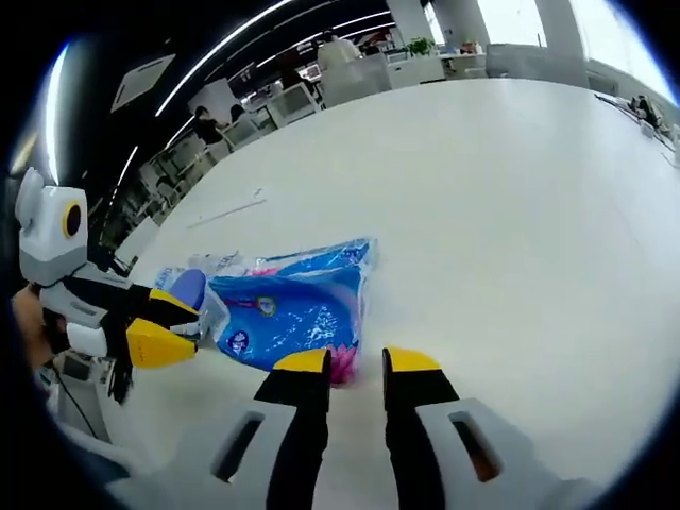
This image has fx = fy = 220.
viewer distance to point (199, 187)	0.752 m
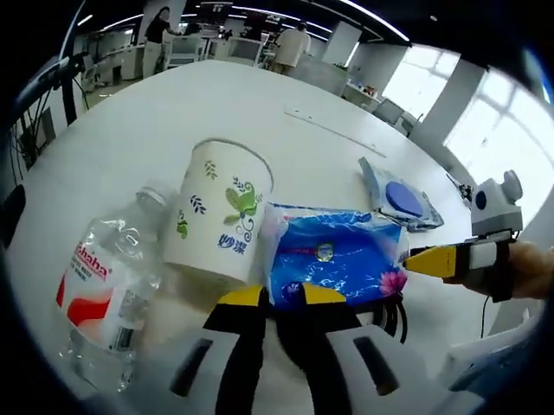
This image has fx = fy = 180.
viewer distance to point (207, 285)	0.114 m
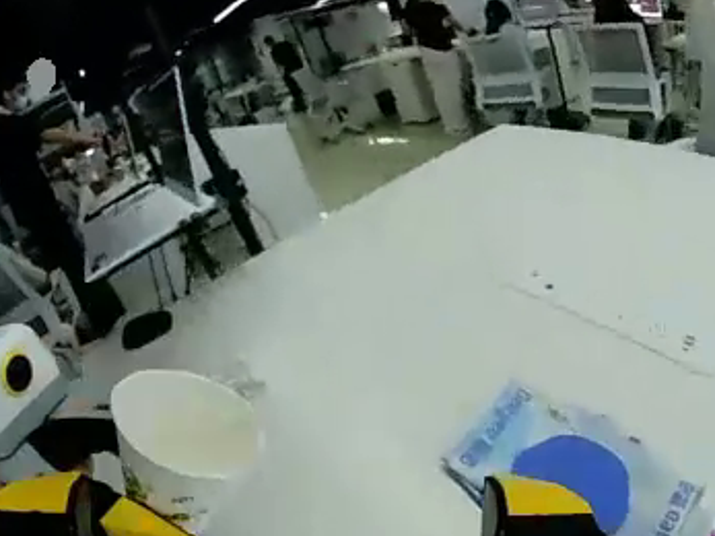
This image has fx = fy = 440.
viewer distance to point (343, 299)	0.626 m
